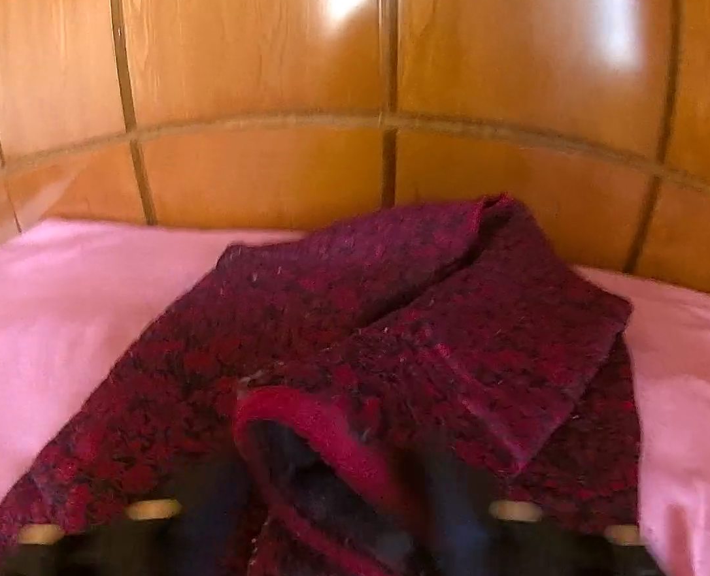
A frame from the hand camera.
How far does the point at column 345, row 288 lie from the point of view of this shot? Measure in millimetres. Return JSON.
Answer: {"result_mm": 328}
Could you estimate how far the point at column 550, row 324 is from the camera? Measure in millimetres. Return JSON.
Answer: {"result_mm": 287}
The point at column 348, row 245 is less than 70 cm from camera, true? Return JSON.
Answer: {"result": true}
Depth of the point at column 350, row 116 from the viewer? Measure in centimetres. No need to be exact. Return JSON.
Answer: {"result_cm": 51}
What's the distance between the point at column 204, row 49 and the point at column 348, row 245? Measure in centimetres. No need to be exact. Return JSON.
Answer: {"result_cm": 38}
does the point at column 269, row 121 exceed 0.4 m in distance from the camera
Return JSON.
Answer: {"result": true}
